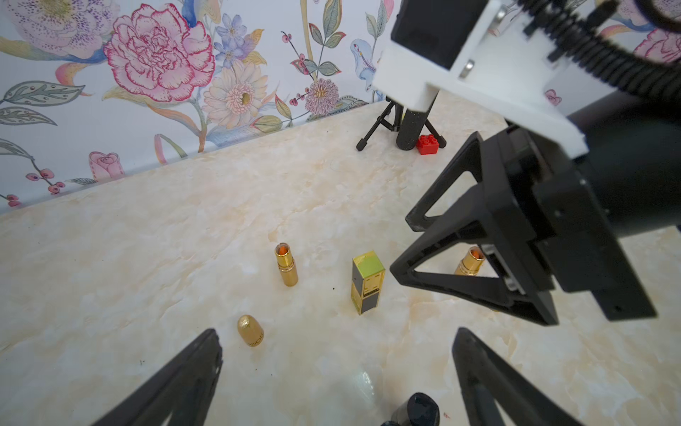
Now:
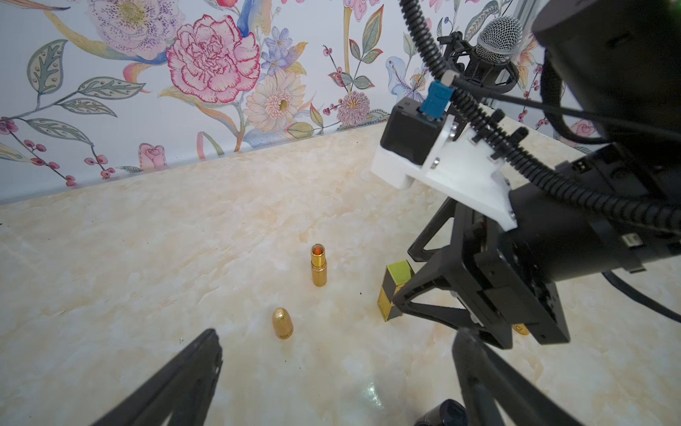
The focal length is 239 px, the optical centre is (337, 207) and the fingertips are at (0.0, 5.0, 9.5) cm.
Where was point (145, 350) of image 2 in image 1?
[101, 377]
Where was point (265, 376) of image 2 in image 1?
[234, 388]
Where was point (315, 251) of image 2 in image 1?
[280, 251]
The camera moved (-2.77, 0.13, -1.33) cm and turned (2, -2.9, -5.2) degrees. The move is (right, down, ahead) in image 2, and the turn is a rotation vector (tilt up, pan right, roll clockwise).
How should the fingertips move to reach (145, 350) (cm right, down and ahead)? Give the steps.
In image 1: (101, 377)
Lens distortion: small
Corrected for the turn = (101, 377) rotated by (-2, 2.9, 5.2) degrees = (105, 360)
Shift in x = 105 - 145 = -40 px
Pixels from centre = 105 - 337 = -232 px
Depth = (focal length × move right - pixels from centre × move ahead) / shift = (239 × (-2.77) - (-232) × (-1.33)) / (-40) = (-662.03 - 308.56) / (-40) = -970.59 / (-40) = 24.3 cm
Right of the camera ≈ -19.6 cm
Down from the camera ≈ 13.7 cm
From the fingertips = (right, down, depth) - fingertips = (-19.6, 13.7, 24.3) - (0.0, 5.0, 9.5) = (-19.6, 8.7, 14.8) cm
Is that point where the fingertips would close? no
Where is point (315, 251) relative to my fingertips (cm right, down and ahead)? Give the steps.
In image 1: (280, 251)
Lens distortion: small
Corrected for the turn = (280, 251) rotated by (-2, 2.9, 5.2) degrees = (288, 254)
Shift in x = 288 - 315 = -27 px
Pixels from centre = 288 - 337 = -49 px
Depth = (focal length × move right - pixels from centre × move ahead) / shift = (239 × (-2.77) - (-49) × (-1.33)) / (-27) = (-662.03 - 65.17) / (-27) = -727.2 / (-27) = 26.9 cm
Right of the camera ≈ -2.4 cm
Down from the camera ≈ 4.6 cm
From the fingertips = (right, down, depth) - fingertips = (-2.4, 4.6, 26.9) - (0.0, 5.0, 9.5) = (-2.4, -0.4, 17.4) cm
Is that point where the fingertips would close? no
